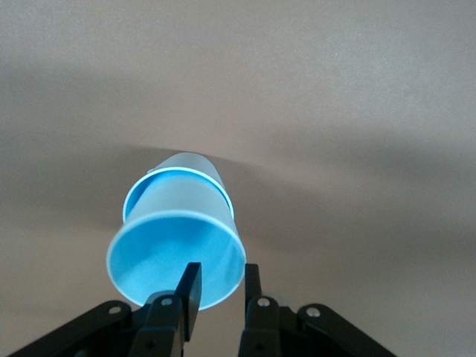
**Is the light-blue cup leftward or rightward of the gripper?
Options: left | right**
left

